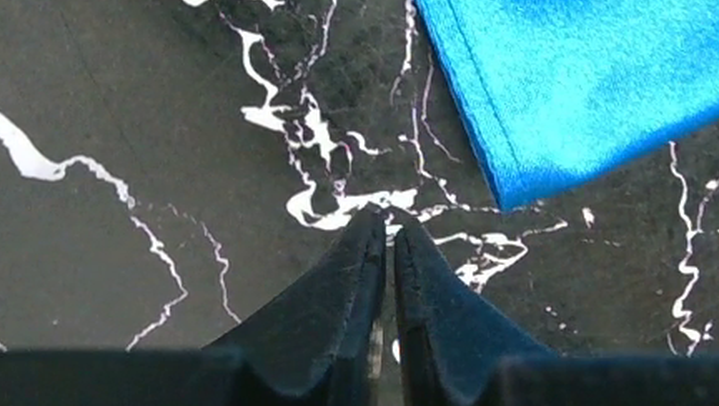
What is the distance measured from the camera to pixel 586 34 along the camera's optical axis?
14.6 centimetres

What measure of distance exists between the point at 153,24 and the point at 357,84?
0.140 feet

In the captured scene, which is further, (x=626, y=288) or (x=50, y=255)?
(x=626, y=288)

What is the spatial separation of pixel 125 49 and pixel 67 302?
0.244ft

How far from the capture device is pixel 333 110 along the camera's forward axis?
0.16 meters

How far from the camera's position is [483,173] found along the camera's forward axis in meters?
0.18

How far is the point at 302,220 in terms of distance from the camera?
0.18 meters

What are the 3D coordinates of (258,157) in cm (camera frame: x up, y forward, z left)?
(1.0, 16.1, 2.2)

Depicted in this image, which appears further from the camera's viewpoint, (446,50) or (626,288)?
(626,288)

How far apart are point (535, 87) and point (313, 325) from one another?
8.5 cm

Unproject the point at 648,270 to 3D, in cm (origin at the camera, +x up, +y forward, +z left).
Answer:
(-2.1, 21.9, -8.9)

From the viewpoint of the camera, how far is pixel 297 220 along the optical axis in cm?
17.6

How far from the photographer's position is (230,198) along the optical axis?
168 millimetres

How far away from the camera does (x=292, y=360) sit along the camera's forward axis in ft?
0.25

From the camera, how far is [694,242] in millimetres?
214

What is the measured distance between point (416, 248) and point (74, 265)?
0.09 meters

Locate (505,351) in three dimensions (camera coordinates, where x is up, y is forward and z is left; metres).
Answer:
(-0.016, 0.079, -0.016)

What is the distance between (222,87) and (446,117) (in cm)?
5.0

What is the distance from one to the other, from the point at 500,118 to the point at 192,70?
6.5cm

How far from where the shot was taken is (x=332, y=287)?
0.335 feet

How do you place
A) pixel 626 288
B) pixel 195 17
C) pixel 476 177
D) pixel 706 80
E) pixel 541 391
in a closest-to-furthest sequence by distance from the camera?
pixel 541 391 < pixel 195 17 < pixel 706 80 < pixel 476 177 < pixel 626 288

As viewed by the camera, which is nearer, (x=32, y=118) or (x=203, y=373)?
(x=203, y=373)

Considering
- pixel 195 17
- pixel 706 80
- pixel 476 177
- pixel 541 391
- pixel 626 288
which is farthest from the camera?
pixel 626 288
